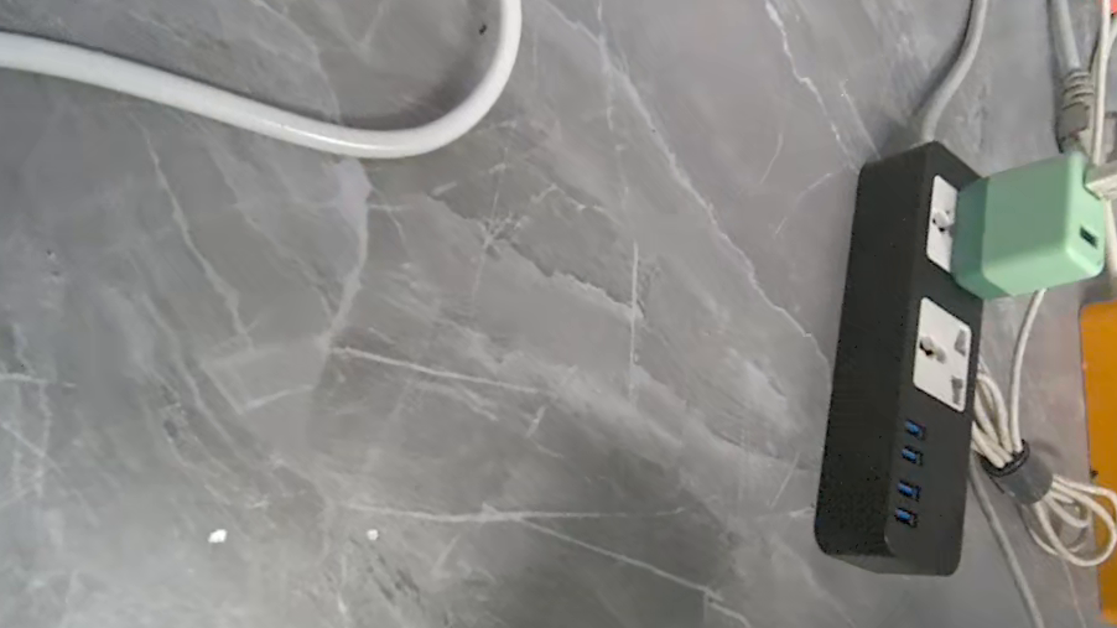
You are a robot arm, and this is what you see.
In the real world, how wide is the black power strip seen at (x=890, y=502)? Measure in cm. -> It measures about 5.4 centimetres.
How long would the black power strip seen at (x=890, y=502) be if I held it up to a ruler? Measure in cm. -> 15.9 centimetres or so.
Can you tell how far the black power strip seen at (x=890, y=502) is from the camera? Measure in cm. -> Its depth is about 29.9 centimetres.
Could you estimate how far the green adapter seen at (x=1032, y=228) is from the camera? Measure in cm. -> Around 30.7 centimetres.
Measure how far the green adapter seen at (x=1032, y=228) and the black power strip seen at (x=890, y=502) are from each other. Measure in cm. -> The distance is about 10.9 centimetres.
